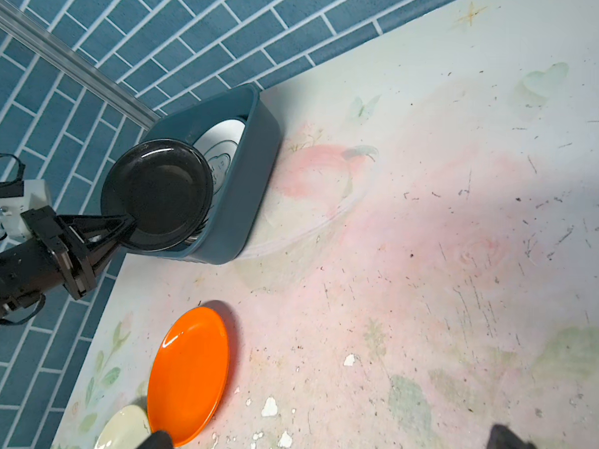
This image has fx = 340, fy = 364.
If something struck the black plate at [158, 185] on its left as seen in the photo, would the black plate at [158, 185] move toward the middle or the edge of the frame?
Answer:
The middle
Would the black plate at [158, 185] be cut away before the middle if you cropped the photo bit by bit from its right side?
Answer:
No
